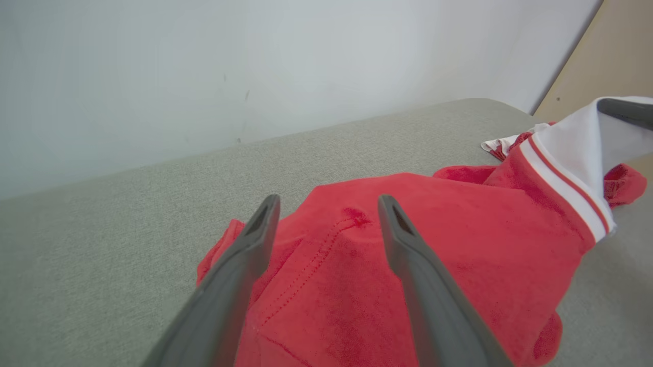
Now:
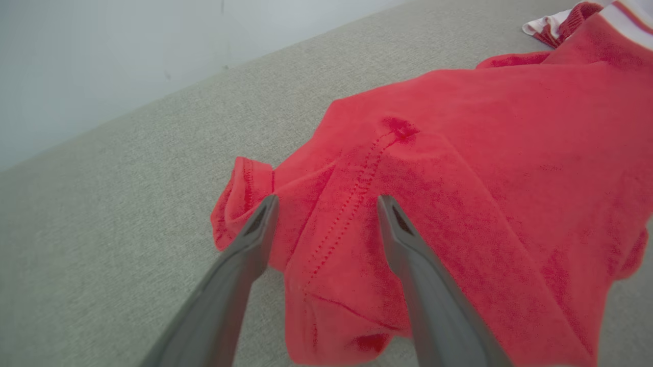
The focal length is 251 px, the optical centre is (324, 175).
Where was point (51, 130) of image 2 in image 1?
[68, 168]
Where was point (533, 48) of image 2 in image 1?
[487, 161]
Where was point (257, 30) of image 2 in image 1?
[270, 117]
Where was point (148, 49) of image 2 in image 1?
[176, 117]
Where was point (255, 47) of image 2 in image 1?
[266, 128]
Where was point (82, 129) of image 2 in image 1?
[96, 172]
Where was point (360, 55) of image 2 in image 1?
[348, 150]
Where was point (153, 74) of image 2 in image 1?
[174, 137]
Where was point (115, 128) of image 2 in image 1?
[132, 178]
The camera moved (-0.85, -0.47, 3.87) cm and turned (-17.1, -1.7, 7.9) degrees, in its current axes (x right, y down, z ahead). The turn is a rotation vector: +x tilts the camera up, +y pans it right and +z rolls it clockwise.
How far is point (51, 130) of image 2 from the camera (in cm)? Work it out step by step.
Same point in image 1: (68, 168)
Lens distortion: too large to triangulate
Estimated depth ≈ 33.7 cm
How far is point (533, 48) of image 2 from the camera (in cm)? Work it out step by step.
Same point in image 1: (487, 161)
Lens distortion: too large to triangulate
Estimated depth ≈ 25.9 cm
